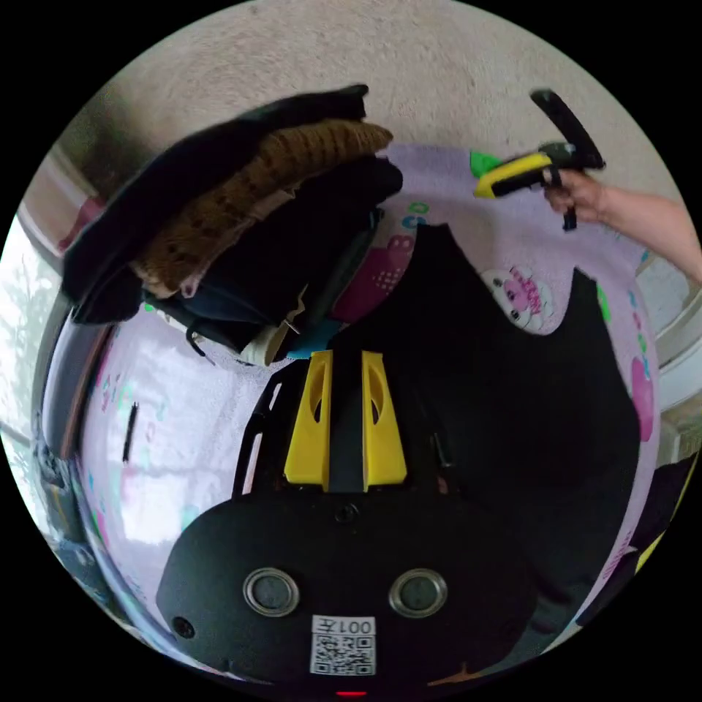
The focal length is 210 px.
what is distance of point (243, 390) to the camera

263 millimeters

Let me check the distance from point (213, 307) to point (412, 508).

148 millimeters

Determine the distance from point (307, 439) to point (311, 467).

12 millimeters

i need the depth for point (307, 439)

73 millimeters

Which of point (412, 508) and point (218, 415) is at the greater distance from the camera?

point (218, 415)

